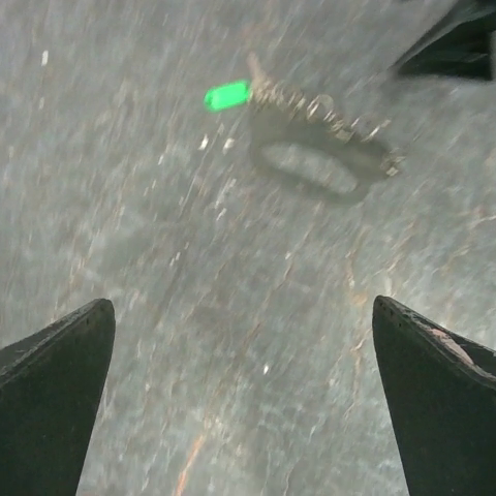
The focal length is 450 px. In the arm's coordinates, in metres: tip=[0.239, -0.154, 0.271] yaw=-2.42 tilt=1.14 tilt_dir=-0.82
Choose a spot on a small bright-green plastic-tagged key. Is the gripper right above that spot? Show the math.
Small bright-green plastic-tagged key: pixel (228, 95)
Spot straight below the gripper: (260, 343)
Offset right in the image ≈ -0.029 m
Offset up in the image ≈ 0.249 m
Image right, in the arm's axes = (cos(yaw), sin(yaw)) = (cos(-2.42), sin(-2.42)) = (-0.751, -0.661)
Image up, in the arm's axes = (-sin(yaw), cos(yaw)) = (0.661, -0.751)
Move = offset right · image right + offset up · image up = -0.029 · (-0.751, -0.661) + 0.249 · (0.661, -0.751) = (0.186, -0.168) m
Target = tip + move = (0.239, -0.154) + (0.186, -0.168) = (0.425, -0.322) m
Distance to move = √(0.186² + (-0.168)²) = 0.251 m
Lined up (within 0.02 m)? 0.251 ≥ 0.02, so no
